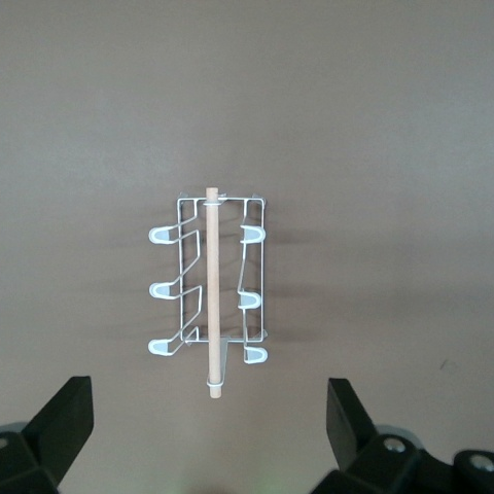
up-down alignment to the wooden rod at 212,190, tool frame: 0.105 m up
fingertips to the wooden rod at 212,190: 0.310 m
